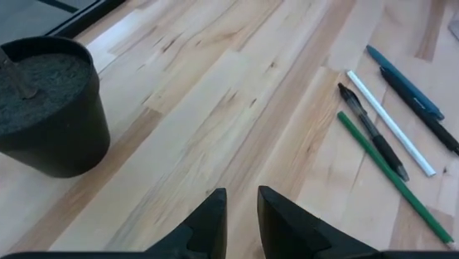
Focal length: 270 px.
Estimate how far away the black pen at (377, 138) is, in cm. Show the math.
Physical span ≈ 14.0 cm
Opposite edges: (340, 83), (405, 180)
Span in pixels = √((405 - 340)² + (180 - 83)²) = 117 px
Depth = focal length × physical span / span in pixels = 270 × 14.0 / 117 = 32.3 cm
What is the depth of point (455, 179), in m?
0.27
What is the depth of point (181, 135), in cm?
31.0
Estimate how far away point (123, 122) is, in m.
0.32
